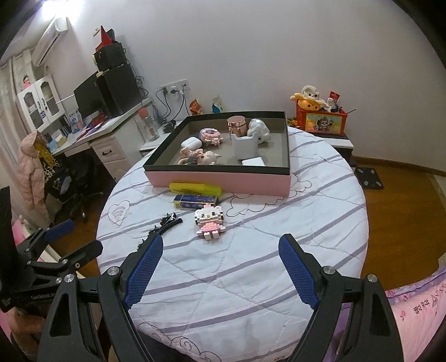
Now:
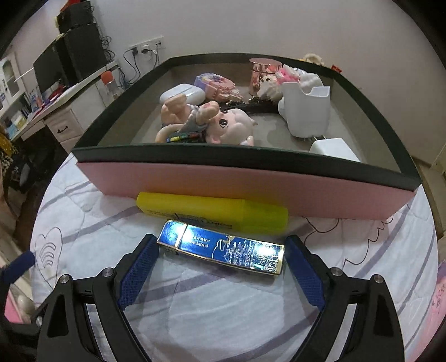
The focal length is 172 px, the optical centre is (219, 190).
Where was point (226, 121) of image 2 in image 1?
[203, 156]
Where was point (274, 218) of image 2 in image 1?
[214, 189]
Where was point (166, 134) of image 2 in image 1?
[182, 162]
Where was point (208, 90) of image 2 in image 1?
[203, 139]
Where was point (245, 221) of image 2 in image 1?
[203, 190]
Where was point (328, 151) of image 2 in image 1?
[247, 164]
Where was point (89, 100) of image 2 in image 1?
[129, 131]
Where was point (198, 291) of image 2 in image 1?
[185, 215]
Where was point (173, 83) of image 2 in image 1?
[189, 133]
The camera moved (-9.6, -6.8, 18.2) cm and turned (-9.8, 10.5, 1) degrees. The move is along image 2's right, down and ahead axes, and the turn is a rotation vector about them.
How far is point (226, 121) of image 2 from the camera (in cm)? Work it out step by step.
In image 1: (203, 156)
Lens distortion: too large to triangulate
Depth by eye ≈ 12.2 cm
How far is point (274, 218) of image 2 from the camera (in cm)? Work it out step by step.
In image 1: (214, 189)
Lens distortion: small
With the camera's turn undone = (214, 189) rotated by (9.8, -10.5, -1) degrees = (181, 159)
Shift in x = 181 − 274 = -93 px
Pixels from centre = 181 − 219 = -38 px
Depth = (focal length × move right − pixels from centre × move ahead) / shift = (172 × (-9.6) − (-38) × 18.2) / (-93) = (-1651.2 − (-691.6)) / (-93) = -959.6 / (-93) = 10.3 cm
